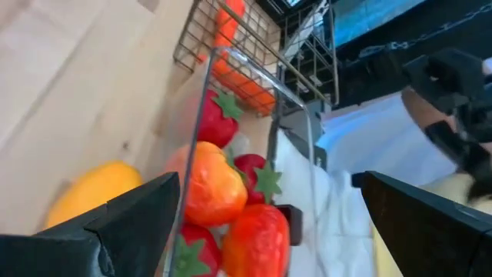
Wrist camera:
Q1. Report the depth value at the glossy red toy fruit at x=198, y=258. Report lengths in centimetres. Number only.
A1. 19.1

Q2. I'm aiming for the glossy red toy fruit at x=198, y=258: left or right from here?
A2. left

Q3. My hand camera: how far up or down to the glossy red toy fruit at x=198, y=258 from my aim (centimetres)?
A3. 9.5 down

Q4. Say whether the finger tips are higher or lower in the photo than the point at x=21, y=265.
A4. higher

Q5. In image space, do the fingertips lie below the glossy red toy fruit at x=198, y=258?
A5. no

